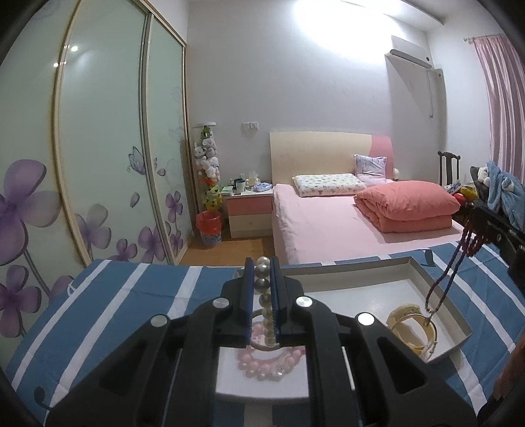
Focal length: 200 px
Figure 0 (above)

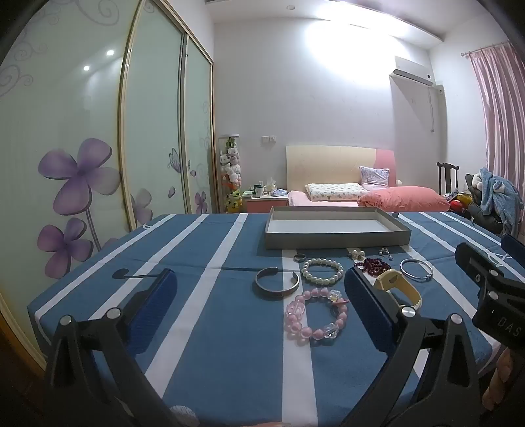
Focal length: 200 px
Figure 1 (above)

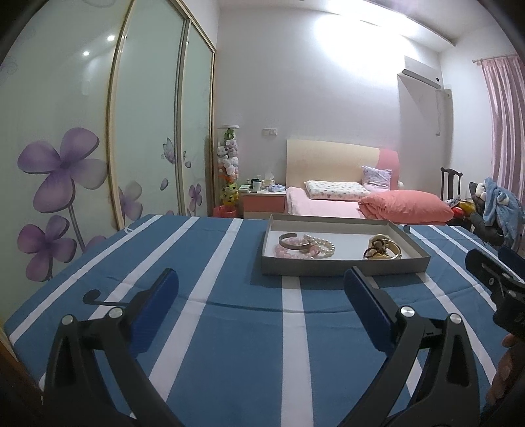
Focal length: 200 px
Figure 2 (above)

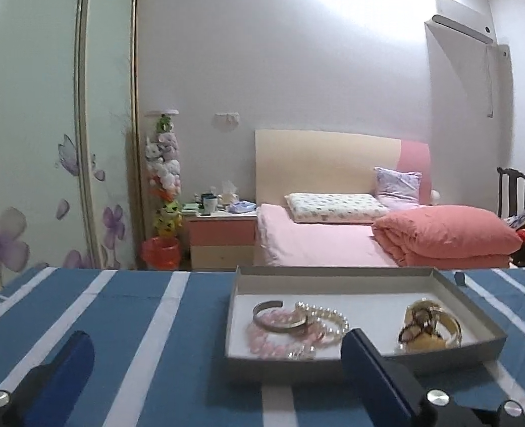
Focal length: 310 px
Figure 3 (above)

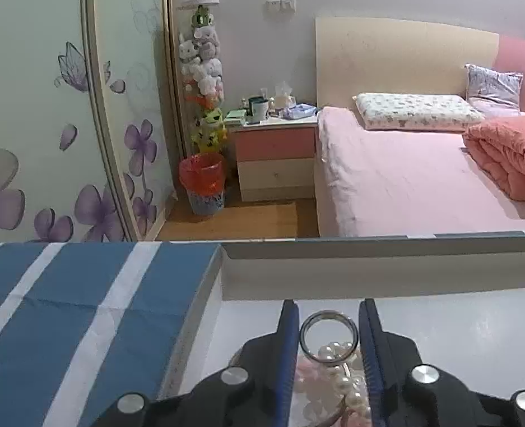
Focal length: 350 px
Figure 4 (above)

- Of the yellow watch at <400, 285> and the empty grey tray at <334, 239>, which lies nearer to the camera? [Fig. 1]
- The yellow watch
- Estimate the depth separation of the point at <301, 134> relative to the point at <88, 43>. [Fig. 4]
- Approximately 2.1 feet
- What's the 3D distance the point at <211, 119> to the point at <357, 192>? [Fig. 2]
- Approximately 5.9 feet
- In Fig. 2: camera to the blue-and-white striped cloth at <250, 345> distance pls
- Approximately 0.6 feet
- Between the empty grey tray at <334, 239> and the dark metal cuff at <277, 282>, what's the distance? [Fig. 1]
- Approximately 0.5 feet
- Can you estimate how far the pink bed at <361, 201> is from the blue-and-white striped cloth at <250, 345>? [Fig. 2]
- Approximately 5.5 feet
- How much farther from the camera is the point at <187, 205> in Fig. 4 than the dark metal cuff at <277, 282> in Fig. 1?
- 5.8 feet
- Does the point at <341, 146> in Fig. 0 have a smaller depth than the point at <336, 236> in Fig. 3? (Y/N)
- N
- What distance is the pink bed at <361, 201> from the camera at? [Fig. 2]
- Approximately 5.2 feet
